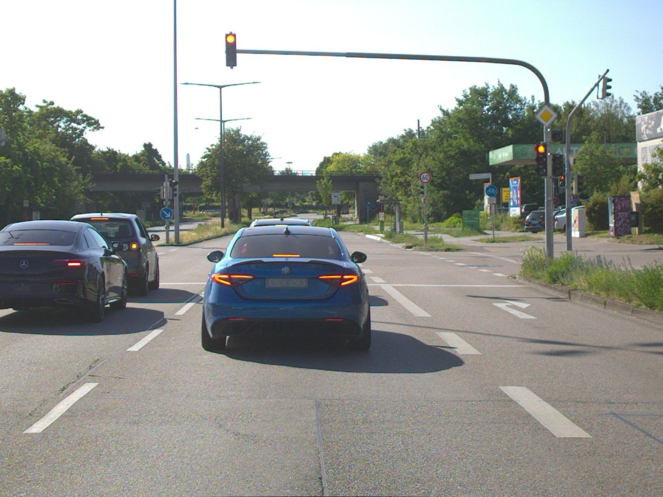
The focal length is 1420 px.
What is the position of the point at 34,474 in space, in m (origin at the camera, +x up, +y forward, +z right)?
(-1.33, 8.39, -1.76)

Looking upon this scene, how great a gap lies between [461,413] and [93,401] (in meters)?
3.02

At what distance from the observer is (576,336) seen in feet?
61.4

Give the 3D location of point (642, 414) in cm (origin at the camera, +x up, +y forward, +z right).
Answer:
(-132, 1138, 249)

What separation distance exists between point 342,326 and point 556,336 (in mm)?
4611

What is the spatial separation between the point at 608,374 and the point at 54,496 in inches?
306

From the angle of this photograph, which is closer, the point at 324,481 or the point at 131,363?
the point at 324,481

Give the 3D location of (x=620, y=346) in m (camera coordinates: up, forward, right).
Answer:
(-1.19, 17.50, 3.55)

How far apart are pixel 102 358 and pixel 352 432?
5.56m

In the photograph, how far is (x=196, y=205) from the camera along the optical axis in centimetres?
7107

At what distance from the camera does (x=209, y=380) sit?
1324 centimetres

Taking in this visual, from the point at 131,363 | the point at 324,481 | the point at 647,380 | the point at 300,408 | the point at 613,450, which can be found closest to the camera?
the point at 324,481

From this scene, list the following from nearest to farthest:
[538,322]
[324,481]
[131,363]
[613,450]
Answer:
[324,481] → [613,450] → [131,363] → [538,322]

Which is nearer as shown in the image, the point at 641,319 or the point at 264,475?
the point at 264,475

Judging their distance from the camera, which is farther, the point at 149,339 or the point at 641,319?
the point at 641,319

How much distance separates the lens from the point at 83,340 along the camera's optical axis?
676 inches

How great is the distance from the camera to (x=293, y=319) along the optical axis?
1521 cm

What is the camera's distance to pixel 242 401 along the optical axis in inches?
467

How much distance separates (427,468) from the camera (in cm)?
875

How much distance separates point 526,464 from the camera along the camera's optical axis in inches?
353

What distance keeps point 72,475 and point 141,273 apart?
17.8 metres

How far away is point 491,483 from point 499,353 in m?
8.05

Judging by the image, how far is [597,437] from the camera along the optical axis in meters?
9.99
